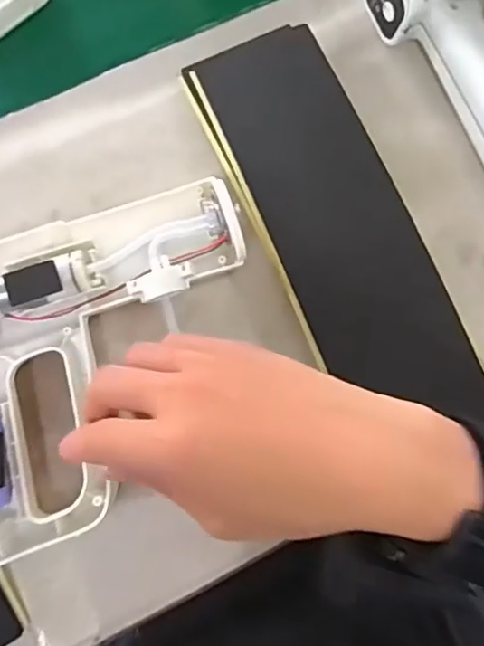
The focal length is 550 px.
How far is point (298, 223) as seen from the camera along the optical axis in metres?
0.37

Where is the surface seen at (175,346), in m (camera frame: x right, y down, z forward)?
(-0.032, 0.010, 0.278)

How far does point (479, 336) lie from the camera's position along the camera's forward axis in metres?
0.39

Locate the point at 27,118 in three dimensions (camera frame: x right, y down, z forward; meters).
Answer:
(-0.158, -0.152, 0.389)

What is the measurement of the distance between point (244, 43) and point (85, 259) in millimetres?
198

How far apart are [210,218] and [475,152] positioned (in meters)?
0.20

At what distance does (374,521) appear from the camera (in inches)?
9.63

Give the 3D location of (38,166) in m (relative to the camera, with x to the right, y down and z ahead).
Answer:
(-0.145, -0.113, 0.382)

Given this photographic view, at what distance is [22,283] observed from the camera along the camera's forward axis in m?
0.34

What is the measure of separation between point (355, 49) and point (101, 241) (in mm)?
236

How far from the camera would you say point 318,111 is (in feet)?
1.22

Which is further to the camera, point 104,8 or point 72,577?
point 104,8

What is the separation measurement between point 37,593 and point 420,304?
0.963 ft

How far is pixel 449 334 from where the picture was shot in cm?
35.8

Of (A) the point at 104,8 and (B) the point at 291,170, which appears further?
(A) the point at 104,8

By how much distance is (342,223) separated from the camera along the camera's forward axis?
371mm

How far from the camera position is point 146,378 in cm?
25.0

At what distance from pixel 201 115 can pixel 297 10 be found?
0.11m

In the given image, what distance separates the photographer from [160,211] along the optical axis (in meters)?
0.36

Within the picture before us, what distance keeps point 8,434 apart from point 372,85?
1.129 ft
